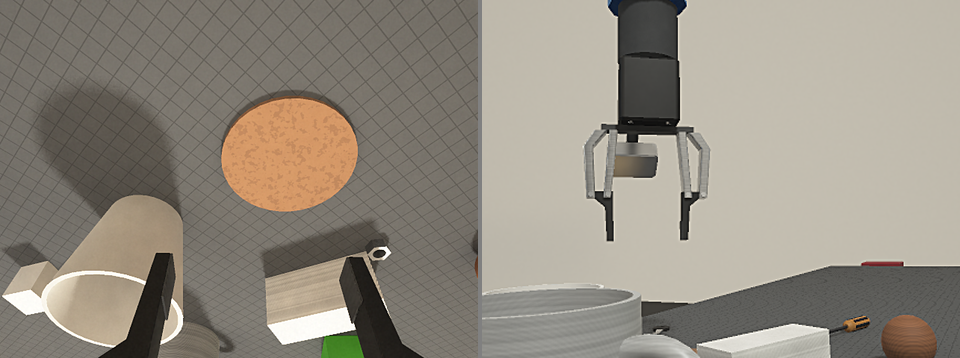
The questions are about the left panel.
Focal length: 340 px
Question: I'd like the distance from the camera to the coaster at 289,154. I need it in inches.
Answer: Roughly 8.7 inches.

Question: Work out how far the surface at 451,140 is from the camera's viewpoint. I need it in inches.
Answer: It's 8.5 inches away.

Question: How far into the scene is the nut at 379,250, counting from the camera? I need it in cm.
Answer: Close to 27.8 centimeters.

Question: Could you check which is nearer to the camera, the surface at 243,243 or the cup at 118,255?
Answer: That would be the cup at 118,255.

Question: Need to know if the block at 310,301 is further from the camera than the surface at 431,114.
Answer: yes

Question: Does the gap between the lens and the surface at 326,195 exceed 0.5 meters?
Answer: no

